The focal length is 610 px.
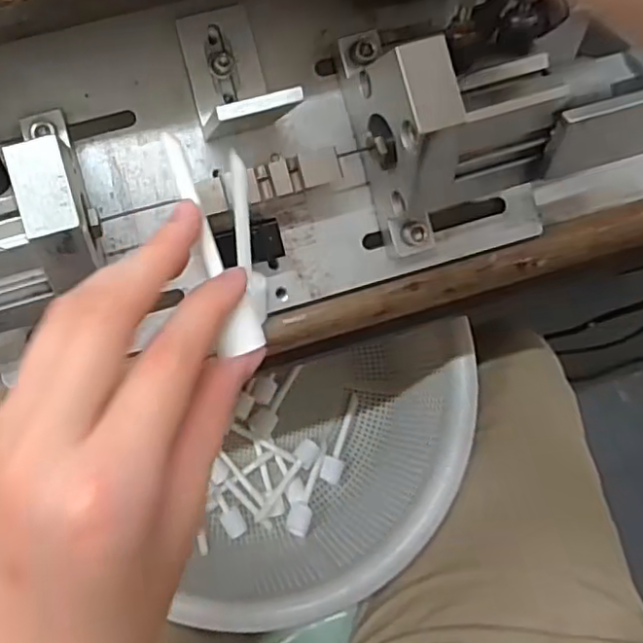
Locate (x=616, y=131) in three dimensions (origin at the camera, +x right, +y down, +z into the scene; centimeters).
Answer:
(12.1, -8.2, 27.5)

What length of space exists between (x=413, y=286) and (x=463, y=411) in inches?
8.18

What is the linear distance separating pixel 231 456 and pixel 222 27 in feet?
1.30

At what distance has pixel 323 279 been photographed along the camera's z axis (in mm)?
311

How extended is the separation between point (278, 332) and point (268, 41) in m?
0.14

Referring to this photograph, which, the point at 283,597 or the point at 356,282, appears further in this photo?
the point at 283,597

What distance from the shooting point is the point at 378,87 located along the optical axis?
259 mm

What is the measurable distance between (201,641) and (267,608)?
0.05 metres

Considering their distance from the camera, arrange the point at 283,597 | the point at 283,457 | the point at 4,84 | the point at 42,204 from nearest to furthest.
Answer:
1. the point at 42,204
2. the point at 4,84
3. the point at 283,597
4. the point at 283,457

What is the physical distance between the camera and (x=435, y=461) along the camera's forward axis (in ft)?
1.67

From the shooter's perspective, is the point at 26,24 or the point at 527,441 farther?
the point at 527,441

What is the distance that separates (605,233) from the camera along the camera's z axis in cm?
35.4

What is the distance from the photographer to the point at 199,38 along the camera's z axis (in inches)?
10.52

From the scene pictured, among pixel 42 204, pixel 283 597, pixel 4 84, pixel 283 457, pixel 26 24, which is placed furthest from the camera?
pixel 283 457

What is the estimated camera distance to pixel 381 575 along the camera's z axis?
0.47 m

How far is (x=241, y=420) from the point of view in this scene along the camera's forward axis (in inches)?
22.51

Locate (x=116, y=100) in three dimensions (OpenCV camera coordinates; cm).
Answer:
(-9.7, -10.6, 26.6)

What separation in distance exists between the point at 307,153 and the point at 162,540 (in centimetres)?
19.2

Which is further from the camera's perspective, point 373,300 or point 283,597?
point 283,597

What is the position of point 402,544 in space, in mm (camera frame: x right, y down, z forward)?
(49, 148, 481)

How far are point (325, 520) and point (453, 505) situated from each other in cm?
12.6

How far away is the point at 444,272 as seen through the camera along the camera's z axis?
1.089ft

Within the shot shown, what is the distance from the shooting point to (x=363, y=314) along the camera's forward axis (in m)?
0.32
